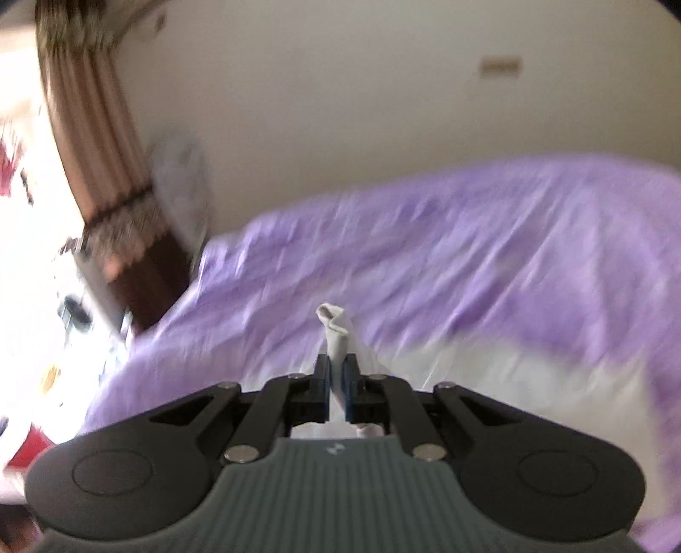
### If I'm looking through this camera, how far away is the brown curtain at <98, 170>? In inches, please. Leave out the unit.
48

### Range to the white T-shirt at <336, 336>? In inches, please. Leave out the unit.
5

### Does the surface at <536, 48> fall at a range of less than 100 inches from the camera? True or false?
true

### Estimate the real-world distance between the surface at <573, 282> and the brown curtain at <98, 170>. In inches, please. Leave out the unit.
74

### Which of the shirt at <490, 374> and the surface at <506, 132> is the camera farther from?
surface at <506, 132>

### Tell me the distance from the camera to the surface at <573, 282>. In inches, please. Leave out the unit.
15

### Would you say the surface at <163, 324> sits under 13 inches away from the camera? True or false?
false

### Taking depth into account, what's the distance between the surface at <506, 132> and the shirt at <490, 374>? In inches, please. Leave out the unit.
65

